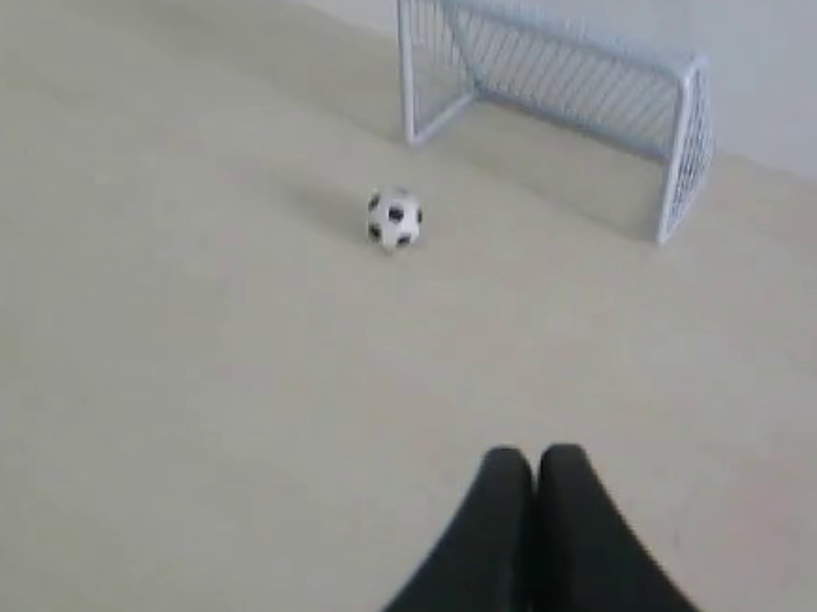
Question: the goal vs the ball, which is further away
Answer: goal

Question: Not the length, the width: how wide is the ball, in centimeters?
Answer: 3.4

